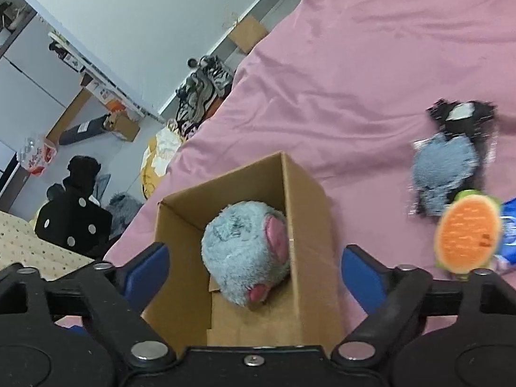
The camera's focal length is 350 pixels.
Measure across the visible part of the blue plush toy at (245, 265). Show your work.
Actual span ≈ 10.0 cm
Opposite edges: (241, 202), (249, 308)
Span in the image = √((249 − 241)² + (308 − 202)²) = 106 px
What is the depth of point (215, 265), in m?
0.304
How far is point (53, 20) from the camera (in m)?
1.077
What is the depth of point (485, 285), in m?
0.076
